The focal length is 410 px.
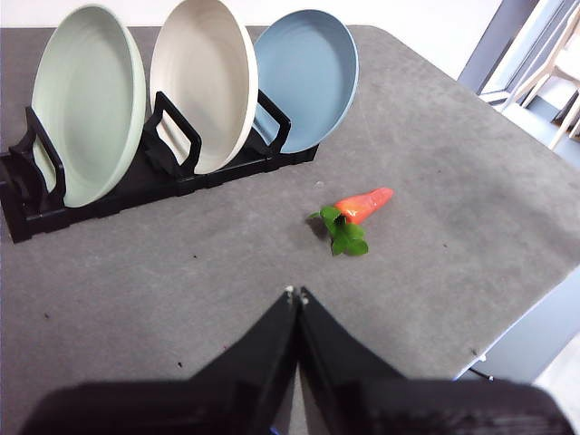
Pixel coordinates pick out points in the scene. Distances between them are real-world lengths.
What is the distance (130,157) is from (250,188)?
19.9 centimetres

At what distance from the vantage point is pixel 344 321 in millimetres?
453

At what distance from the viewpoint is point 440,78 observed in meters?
1.054

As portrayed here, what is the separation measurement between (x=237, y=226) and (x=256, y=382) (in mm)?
433

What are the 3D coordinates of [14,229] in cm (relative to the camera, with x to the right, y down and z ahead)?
(-27.1, 1.1, 39.8)

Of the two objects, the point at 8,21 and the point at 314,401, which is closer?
the point at 314,401

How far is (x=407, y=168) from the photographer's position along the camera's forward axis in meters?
0.711

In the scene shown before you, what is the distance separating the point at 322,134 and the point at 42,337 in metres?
0.398

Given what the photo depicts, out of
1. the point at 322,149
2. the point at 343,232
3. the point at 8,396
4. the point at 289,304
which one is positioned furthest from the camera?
the point at 322,149

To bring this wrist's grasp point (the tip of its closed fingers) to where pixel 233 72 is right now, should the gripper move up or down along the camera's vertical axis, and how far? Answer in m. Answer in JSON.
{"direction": "up", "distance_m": 0.191}

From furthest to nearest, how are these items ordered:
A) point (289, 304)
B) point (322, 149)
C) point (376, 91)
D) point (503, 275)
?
point (376, 91), point (322, 149), point (503, 275), point (289, 304)

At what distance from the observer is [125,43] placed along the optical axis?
39.1 cm

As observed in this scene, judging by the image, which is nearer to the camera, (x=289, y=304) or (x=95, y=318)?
(x=289, y=304)

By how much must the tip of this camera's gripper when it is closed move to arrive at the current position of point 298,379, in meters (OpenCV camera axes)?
(0.002, 0.123, 0.252)

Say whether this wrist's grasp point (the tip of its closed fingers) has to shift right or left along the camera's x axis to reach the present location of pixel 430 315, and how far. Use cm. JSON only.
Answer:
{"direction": "right", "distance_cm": 16.1}

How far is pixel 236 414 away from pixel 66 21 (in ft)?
1.623

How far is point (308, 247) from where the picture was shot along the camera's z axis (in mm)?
513

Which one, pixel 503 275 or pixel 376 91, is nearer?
pixel 503 275

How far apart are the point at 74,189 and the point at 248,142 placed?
0.246 meters

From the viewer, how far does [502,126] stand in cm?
94.8

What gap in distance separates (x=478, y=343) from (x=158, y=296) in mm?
366

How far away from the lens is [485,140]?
0.872 m

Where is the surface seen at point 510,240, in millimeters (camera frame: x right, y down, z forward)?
(335, 35, 648)

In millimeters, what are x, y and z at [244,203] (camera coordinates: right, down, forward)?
(-68, -19, 536)

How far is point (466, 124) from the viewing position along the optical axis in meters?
0.900

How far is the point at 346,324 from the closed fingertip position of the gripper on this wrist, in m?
0.334

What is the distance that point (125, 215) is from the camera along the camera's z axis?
46.9cm
